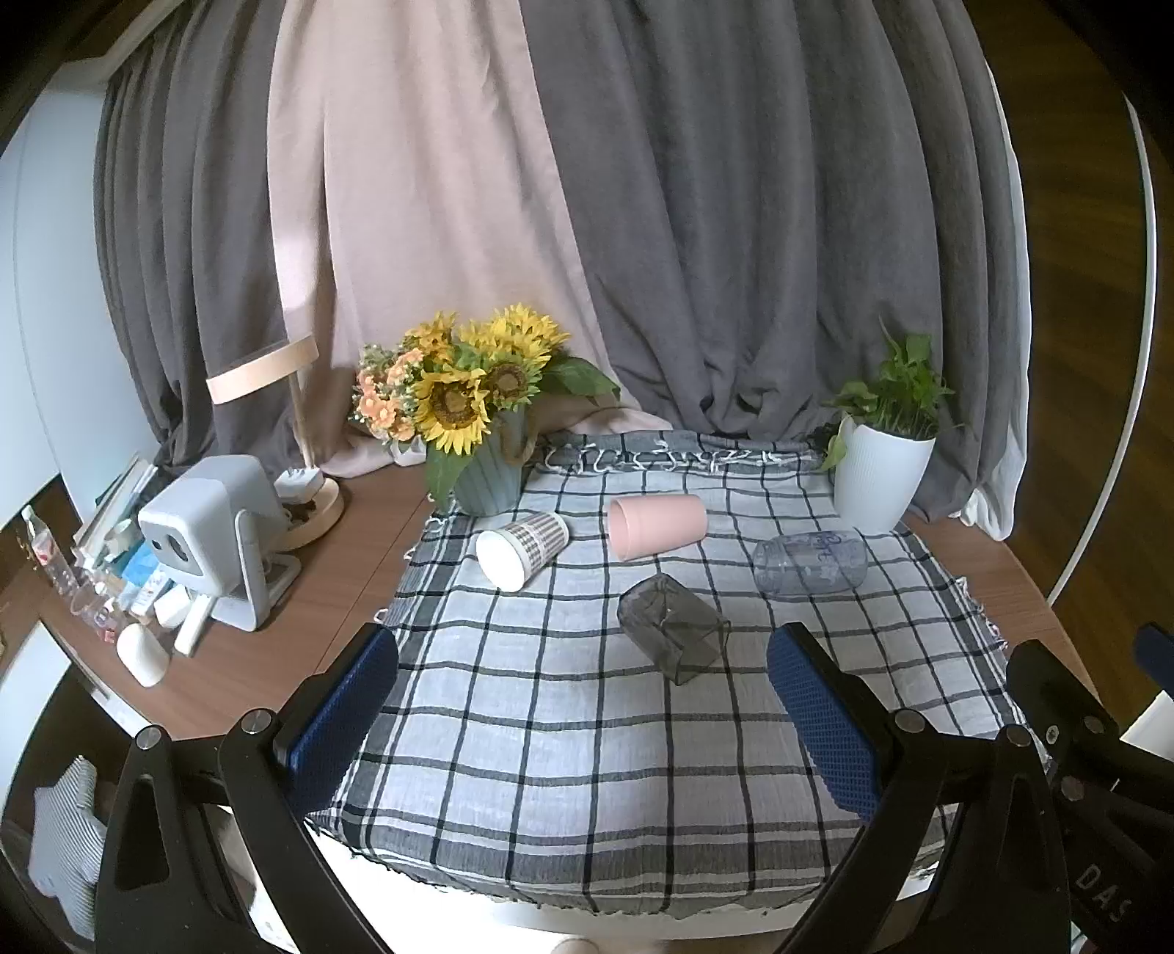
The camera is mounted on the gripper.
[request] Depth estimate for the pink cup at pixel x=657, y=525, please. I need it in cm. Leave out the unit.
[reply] 50.6
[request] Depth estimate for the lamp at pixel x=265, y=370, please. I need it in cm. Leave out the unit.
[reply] 46.2
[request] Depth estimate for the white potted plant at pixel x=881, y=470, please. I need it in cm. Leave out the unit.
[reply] 48.2
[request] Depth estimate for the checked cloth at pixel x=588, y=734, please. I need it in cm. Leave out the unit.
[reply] 34.7
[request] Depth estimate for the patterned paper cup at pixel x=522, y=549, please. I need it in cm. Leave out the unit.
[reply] 47.6
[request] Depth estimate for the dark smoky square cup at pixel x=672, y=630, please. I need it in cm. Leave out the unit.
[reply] 42.5
